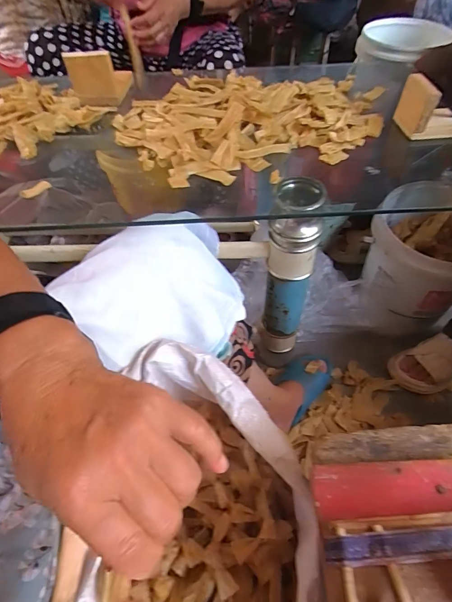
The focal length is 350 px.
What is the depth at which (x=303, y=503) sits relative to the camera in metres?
0.33

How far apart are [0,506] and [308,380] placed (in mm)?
566

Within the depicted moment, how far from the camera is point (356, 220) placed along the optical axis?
958 mm

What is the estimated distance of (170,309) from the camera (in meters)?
0.45

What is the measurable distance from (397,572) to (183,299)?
34.2cm

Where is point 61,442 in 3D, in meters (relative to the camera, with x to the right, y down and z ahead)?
(-0.083, 0.072, 0.176)

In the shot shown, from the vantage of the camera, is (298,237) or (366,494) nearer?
(366,494)

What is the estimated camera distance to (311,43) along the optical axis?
1.55 metres

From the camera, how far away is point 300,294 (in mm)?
643

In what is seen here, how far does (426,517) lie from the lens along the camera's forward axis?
0.760ft

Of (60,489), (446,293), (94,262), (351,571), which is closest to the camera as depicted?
(60,489)

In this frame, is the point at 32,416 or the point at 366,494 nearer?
the point at 32,416

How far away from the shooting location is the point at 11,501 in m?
0.28

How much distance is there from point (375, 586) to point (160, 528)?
147mm

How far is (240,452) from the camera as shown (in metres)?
0.43

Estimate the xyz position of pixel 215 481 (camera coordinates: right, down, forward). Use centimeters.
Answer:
(-1.2, 21.5, 40.5)

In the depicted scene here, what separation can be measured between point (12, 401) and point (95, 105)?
0.60 meters

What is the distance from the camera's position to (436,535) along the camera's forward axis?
22.3 cm

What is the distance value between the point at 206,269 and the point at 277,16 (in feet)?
4.55

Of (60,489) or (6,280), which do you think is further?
(6,280)

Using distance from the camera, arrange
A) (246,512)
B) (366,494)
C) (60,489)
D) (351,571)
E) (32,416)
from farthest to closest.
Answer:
(246,512), (366,494), (351,571), (32,416), (60,489)

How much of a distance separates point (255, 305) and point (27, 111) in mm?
574

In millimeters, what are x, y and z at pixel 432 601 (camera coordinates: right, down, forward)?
(129, 188, 205)
